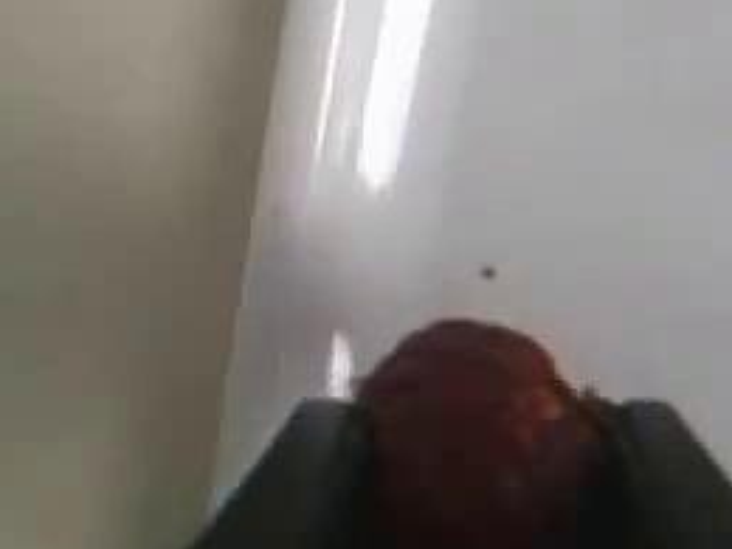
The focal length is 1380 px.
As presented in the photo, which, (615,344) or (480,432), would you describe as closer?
(480,432)

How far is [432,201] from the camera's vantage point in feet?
0.542

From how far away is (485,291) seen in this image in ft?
0.537

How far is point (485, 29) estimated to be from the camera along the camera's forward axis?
0.160 meters

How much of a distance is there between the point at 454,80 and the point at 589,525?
0.213 ft

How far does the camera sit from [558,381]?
0.120 m

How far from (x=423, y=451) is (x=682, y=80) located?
0.193ft

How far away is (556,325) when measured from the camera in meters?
0.160

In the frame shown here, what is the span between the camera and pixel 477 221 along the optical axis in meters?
0.163

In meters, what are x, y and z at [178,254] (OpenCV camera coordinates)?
(-0.024, -0.003, 0.185)

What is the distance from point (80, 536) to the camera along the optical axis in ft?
0.645

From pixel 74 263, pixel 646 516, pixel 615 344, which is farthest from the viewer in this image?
pixel 74 263

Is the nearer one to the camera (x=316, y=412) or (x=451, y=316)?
(x=316, y=412)

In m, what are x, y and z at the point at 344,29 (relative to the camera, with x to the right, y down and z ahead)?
(-0.003, -0.029, 0.162)

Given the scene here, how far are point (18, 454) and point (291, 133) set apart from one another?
6.5 cm

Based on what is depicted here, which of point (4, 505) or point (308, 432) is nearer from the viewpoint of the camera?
point (308, 432)

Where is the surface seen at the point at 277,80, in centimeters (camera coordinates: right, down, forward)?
(-1.1, -2.3, 16.7)

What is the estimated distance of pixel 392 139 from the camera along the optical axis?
0.164 m

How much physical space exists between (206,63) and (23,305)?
4.4 centimetres

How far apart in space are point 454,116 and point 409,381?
0.053 meters

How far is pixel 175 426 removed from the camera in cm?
18.8

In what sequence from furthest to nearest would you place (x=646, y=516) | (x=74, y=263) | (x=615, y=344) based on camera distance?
(x=74, y=263), (x=615, y=344), (x=646, y=516)

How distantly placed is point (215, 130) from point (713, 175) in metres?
0.066
